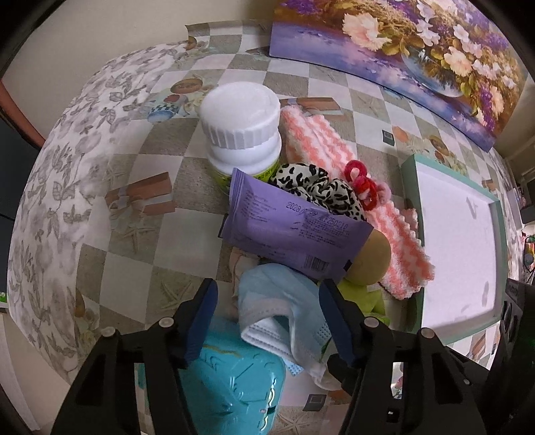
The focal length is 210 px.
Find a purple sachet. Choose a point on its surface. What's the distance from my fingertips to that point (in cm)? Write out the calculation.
Where the fingertips would meet: pixel (266, 283), depth ≈ 13.1 cm
Purple sachet: pixel (291, 231), depth ≈ 14.4 cm
Ahead = object depth - fingertip depth = 14.4 - 13.1 = 1.3 cm
Right of the fingertips ≈ 1.8 cm
Down from the fingertips ≈ -3.4 cm
Distance = √(ahead² + right² + down²) = √(1.3² + 1.8² + (-3.4)²) = 4.1 cm
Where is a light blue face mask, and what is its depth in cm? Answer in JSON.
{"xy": [284, 308], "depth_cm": 9.7}
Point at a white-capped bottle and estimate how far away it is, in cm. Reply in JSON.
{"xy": [244, 131], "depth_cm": 10.3}
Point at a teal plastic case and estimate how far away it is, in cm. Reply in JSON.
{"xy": [234, 385], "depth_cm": 8.3}
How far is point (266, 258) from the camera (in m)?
0.16
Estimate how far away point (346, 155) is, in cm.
21.0
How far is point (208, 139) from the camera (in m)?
0.12
